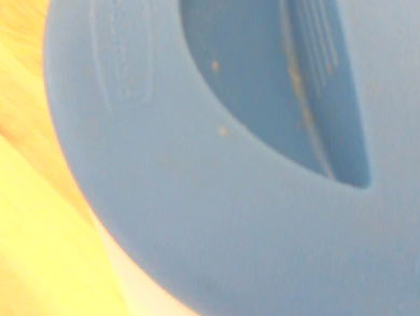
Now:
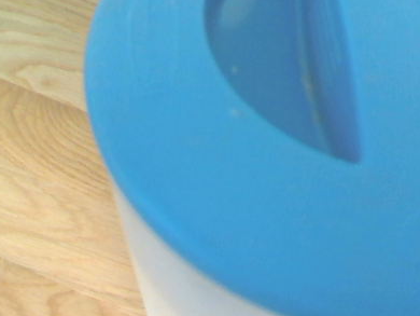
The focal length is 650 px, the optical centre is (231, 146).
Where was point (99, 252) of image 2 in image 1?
out of view
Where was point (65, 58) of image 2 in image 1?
out of view
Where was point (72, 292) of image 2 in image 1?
out of view
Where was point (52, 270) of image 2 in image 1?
out of view
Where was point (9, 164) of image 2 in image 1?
out of view
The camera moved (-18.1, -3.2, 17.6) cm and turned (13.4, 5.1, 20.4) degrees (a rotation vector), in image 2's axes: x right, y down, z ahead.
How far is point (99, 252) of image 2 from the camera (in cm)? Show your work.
Match in image 1: out of view, so can't triangulate
Estimated depth ≈ 35.8 cm
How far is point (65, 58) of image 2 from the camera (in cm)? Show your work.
Match in image 1: out of view, so can't triangulate
Estimated depth ≈ 41.9 cm
